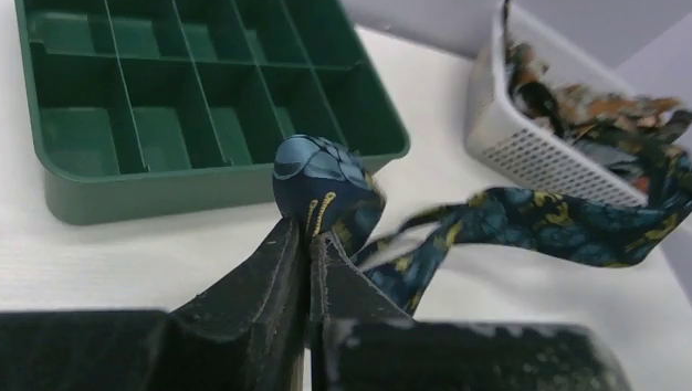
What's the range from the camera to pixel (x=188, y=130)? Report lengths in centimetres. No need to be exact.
Approximately 41 cm.
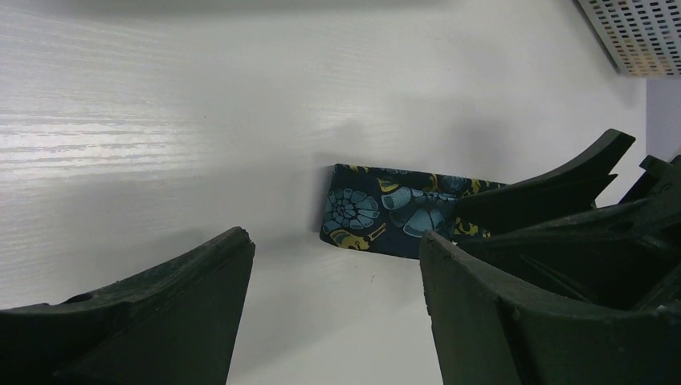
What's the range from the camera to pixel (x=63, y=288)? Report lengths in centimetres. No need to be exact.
Approximately 16 cm.
